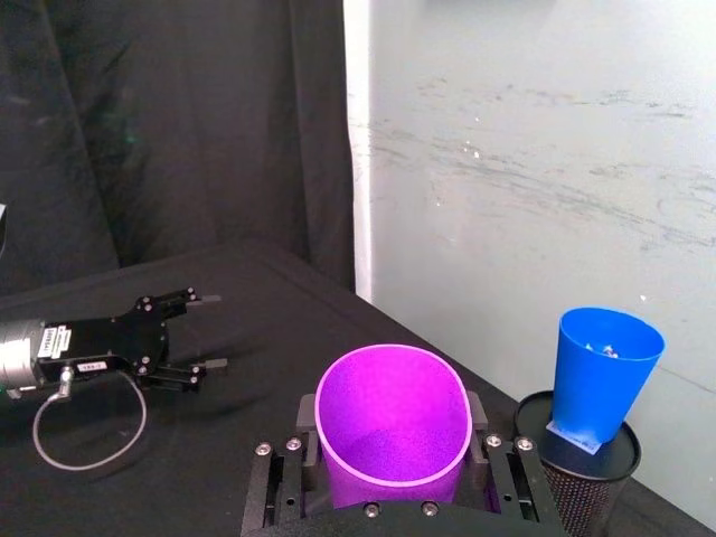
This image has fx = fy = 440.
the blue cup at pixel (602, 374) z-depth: 27.7 centimeters
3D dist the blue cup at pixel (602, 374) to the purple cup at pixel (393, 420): 17.6 centimeters
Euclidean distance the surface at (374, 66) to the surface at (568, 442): 85.1 centimeters
